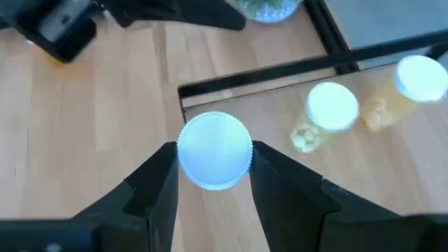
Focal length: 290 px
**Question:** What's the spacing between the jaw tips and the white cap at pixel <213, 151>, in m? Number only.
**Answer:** 0.006

